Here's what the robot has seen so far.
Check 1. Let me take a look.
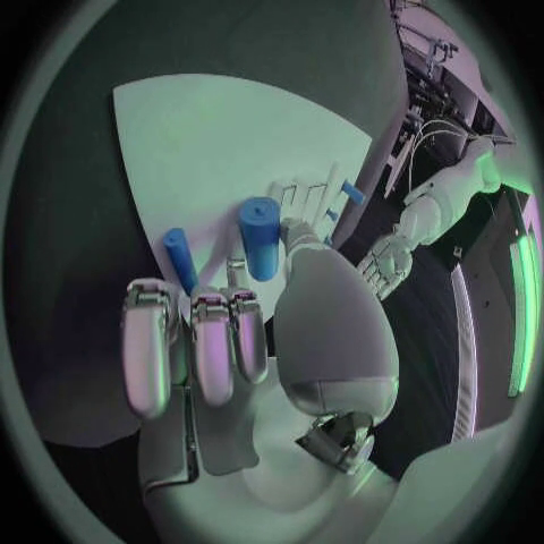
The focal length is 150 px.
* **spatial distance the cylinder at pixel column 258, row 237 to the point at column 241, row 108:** 7.9 centimetres
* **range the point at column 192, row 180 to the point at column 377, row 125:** 38.3 centimetres
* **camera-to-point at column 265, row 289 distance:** 27.1 centimetres
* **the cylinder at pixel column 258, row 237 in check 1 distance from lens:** 12.3 centimetres
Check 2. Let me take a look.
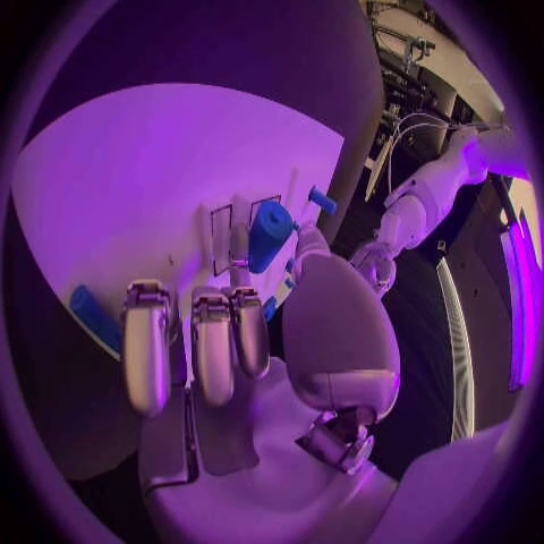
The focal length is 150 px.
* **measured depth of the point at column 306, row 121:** 14.3 centimetres
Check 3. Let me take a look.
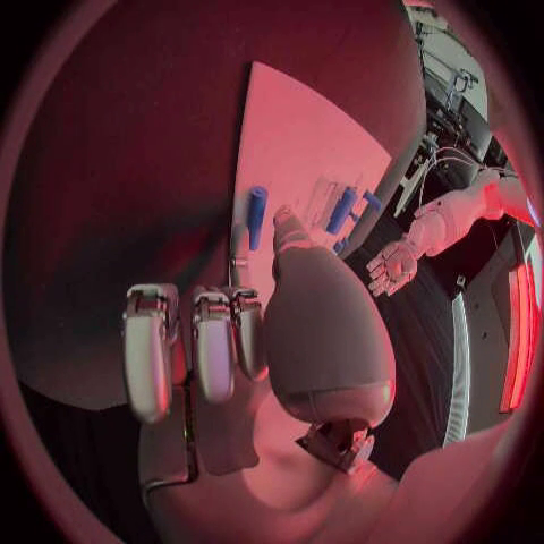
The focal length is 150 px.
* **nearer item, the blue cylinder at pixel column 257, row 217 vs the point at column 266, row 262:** The blue cylinder at pixel column 257, row 217
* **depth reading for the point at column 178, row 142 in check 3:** 7.0 centimetres
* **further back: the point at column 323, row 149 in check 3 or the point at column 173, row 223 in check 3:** The point at column 323, row 149 in check 3
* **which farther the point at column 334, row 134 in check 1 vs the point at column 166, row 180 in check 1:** The point at column 334, row 134 in check 1
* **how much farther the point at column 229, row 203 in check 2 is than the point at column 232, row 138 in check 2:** 2.9 centimetres
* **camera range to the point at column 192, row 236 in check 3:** 11.9 centimetres
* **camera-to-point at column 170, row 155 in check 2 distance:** 7.1 centimetres
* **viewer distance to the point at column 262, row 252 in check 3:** 19.6 centimetres
